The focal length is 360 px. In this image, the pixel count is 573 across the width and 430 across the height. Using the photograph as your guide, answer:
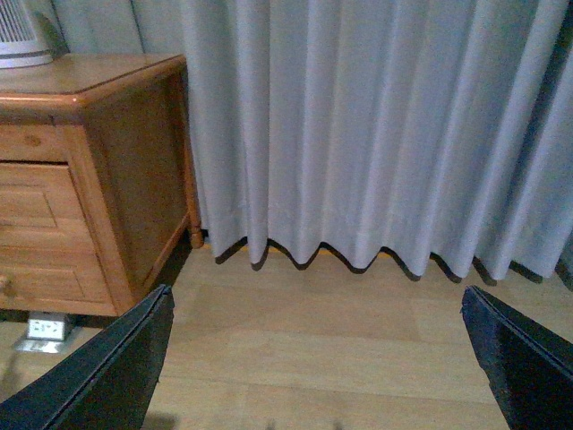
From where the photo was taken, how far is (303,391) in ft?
2.158

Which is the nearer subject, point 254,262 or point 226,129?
point 226,129

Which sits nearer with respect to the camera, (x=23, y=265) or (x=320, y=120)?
(x=23, y=265)

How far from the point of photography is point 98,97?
0.471 metres

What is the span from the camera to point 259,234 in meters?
0.901

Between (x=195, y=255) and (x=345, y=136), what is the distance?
0.539m

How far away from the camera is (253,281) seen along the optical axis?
922 millimetres

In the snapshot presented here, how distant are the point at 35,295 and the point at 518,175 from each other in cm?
98.1

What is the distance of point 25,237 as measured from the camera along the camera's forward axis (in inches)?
22.45

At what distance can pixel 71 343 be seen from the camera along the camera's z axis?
0.731m

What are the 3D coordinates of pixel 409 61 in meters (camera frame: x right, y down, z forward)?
(0.233, -0.300, 0.673)

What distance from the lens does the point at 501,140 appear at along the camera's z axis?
68.8 cm

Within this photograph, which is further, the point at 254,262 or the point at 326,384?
the point at 254,262

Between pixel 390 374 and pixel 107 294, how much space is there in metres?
0.544

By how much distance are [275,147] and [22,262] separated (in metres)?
0.526

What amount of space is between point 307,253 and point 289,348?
25.9 centimetres

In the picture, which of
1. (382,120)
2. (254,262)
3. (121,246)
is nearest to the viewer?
(121,246)

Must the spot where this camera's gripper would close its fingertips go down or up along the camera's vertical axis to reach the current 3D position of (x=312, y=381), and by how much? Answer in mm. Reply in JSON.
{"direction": "down", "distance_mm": 285}

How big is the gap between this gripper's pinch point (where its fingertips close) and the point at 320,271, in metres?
0.867

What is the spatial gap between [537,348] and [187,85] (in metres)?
0.770

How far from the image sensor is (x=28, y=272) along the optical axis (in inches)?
23.89

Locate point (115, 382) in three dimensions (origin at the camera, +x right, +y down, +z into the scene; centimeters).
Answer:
(-3.5, 3.4, 7.3)

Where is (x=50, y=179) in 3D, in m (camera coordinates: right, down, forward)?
(-0.341, -0.057, 0.510)

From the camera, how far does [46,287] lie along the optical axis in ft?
2.035

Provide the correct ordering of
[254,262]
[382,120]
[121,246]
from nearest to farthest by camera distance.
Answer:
[121,246]
[382,120]
[254,262]

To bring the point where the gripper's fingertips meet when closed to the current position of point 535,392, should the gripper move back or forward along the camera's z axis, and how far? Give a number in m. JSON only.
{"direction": "back", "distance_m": 0.025}

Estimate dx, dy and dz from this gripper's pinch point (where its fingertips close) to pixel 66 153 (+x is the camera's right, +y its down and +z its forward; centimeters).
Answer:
(-30.9, -11.2, 38.4)
